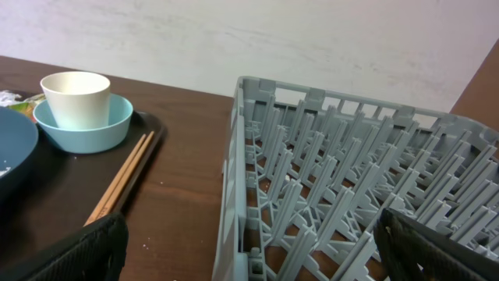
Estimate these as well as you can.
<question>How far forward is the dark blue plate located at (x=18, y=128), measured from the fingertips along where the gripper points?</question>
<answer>20.9 cm</answer>
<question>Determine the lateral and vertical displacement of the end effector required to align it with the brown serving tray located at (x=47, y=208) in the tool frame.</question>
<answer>left 21.0 cm, down 10.3 cm</answer>
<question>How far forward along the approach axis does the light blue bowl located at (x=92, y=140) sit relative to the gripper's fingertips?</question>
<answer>22.4 cm</answer>
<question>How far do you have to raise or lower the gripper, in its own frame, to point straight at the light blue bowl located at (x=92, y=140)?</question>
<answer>down 6.7 cm</answer>
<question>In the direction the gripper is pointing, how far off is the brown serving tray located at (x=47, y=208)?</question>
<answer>13.5 cm</answer>
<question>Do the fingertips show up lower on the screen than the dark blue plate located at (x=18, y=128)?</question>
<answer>yes</answer>
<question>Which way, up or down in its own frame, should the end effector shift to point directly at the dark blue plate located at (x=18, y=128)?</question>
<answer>down</answer>
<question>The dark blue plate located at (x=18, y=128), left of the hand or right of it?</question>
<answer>left</answer>
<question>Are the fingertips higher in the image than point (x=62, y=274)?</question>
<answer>yes</answer>
